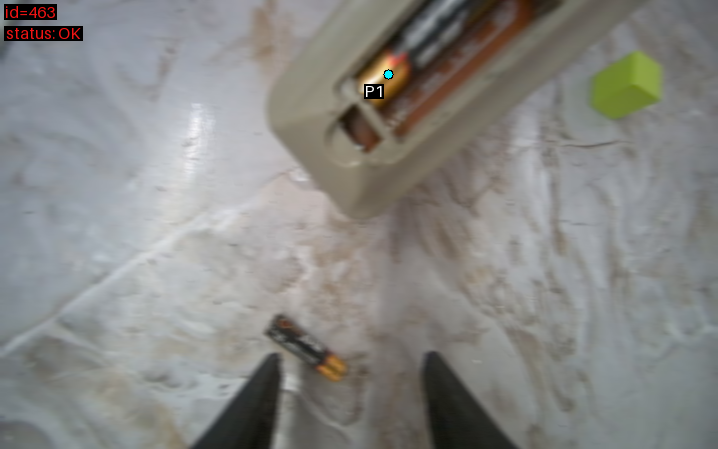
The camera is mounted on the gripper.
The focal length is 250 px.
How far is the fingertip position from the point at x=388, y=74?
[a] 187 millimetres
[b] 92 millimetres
b

